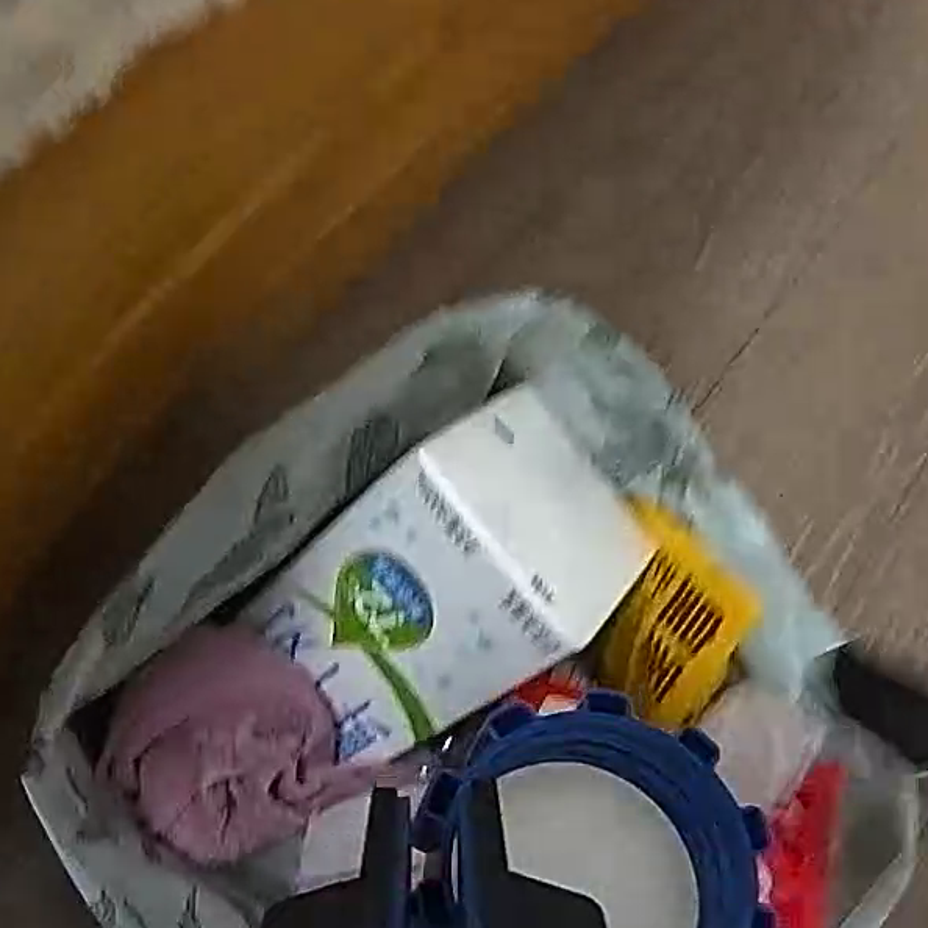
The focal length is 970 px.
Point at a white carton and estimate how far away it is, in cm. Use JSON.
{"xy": [488, 542], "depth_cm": 28.7}
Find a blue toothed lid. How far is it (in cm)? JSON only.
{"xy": [688, 827], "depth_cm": 14.0}
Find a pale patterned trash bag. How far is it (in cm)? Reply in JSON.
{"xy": [127, 622], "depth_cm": 25.9}
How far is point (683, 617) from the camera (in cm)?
33.6
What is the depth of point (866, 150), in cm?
62.2
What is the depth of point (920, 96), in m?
0.642
